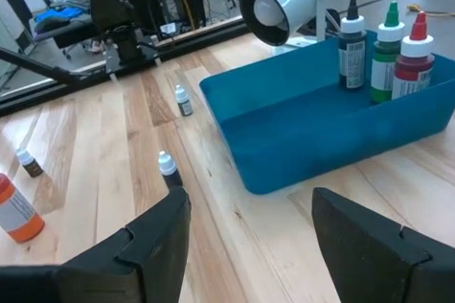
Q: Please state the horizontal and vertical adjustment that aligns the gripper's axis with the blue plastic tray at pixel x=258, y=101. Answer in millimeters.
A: Move 41 mm right and 43 mm down.
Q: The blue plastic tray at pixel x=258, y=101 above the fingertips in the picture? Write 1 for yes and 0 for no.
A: 1.
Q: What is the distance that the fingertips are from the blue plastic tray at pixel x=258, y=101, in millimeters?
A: 359 mm from the fingertips.
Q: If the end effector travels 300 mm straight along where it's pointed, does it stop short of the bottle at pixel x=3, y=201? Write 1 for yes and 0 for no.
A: 0
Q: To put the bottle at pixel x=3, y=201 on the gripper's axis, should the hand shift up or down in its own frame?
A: Move down.
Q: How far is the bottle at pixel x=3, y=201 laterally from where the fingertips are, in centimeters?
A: 23.6 cm left or so.
